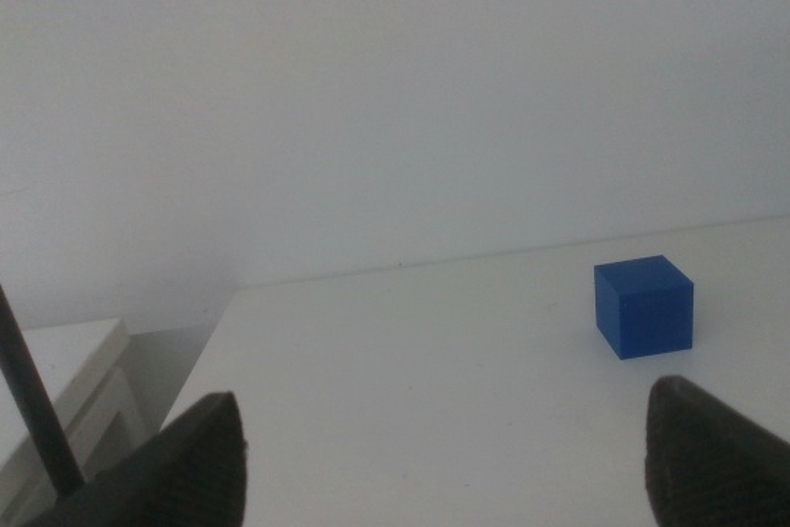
If each half of the frame held a separate inventory, which half's inventory, right or left, would be missing the blue cube at (x=642, y=286)?
Answer:
Left.
If the blue cube at (x=642, y=286) were slid straight up to the top edge of the photo, would it still be in the left half?
Answer:
No.
